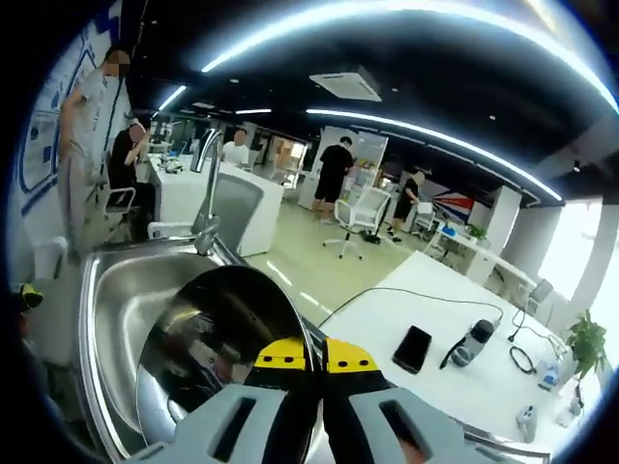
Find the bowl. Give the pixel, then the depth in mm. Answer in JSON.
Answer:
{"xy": [208, 338], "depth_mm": 159}

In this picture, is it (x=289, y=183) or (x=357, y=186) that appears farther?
(x=289, y=183)

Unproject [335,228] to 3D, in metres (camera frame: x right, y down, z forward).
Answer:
(0.286, -0.165, 3.751)

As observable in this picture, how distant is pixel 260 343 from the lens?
15.1 centimetres

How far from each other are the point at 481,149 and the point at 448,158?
1438 mm

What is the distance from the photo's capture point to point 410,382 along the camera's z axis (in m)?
0.32

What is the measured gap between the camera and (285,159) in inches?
197.23

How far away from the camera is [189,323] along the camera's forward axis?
16.2 centimetres

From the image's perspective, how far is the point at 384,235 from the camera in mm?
4327

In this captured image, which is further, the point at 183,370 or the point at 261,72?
the point at 261,72

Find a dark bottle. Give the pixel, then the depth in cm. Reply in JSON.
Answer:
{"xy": [471, 343], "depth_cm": 35.9}

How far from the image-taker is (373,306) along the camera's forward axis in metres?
0.55

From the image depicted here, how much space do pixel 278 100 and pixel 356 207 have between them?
3.68 metres

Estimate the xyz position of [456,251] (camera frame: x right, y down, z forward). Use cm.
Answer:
(297.1, 30.8, 370.7)

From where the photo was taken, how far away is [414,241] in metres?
4.57

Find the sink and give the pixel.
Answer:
[111, 291]

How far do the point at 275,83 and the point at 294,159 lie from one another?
7.211 feet

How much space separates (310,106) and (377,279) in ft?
13.78

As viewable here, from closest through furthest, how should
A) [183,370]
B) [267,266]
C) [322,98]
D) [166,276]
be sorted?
[183,370]
[166,276]
[267,266]
[322,98]

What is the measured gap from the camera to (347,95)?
301.2cm

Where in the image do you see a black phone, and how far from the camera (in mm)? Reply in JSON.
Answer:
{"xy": [413, 348], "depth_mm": 411}
